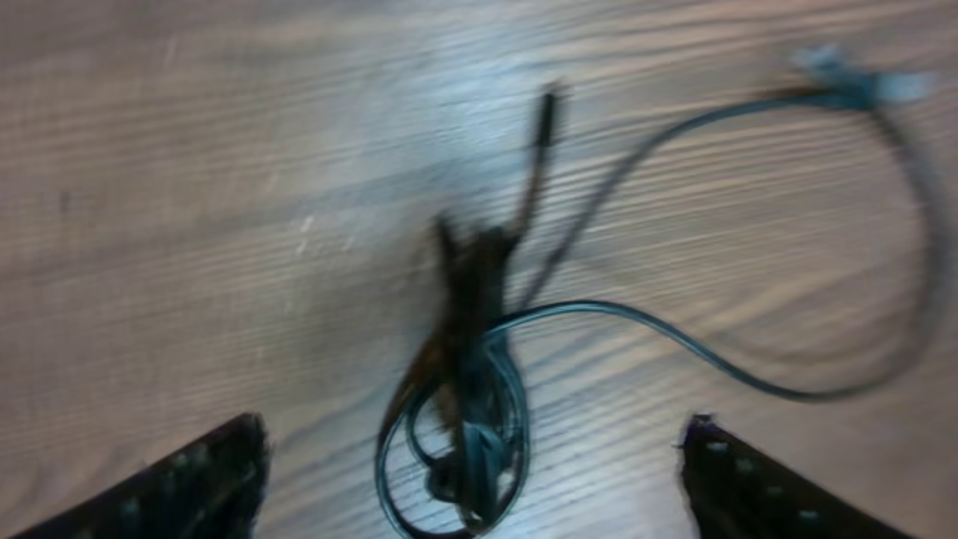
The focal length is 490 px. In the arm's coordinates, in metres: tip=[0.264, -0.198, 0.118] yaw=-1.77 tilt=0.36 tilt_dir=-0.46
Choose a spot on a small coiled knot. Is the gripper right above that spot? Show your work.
Small coiled knot: at (478, 373)
Spot straight below the gripper: (450, 313)
Gap right in the picture ≈ 0.012 m
Gap up in the picture ≈ -0.025 m
Picture right, in the arm's axes = (cos(yaw), sin(yaw)) = (cos(-1.77), sin(-1.77)) = (-0.198, -0.980)
Picture up, in the arm's axes = (-sin(yaw), cos(yaw)) = (0.980, -0.198)
Move = gap right × picture right + gap up × picture up = 0.012 × (-0.198, -0.980) + (-0.025) × (0.980, -0.198) = (-0.027, -0.007) m
Target = tip + move = (0.264, -0.198) + (-0.027, -0.007) = (0.237, -0.205) m
Distance to move = √((-0.027)² + (-0.007)²) = 0.028 m
Lined up (within 0.02 m)? 0.028 ≥ 0.02, so no
